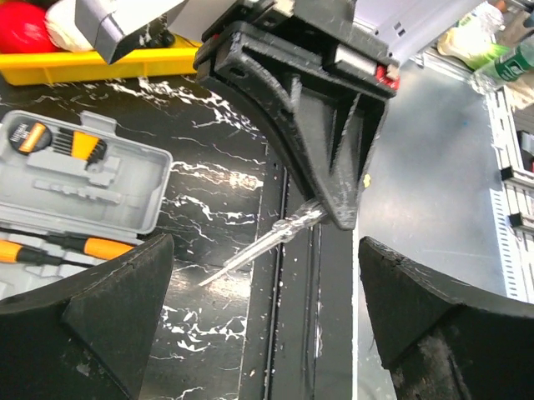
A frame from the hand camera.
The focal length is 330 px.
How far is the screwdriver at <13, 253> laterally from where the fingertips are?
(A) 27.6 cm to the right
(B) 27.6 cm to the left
B
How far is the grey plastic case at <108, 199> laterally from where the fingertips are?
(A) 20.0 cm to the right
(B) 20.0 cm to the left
B
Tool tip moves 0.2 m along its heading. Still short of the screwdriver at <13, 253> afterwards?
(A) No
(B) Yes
A
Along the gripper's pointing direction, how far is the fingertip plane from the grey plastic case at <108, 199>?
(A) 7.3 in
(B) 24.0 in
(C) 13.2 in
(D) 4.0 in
A
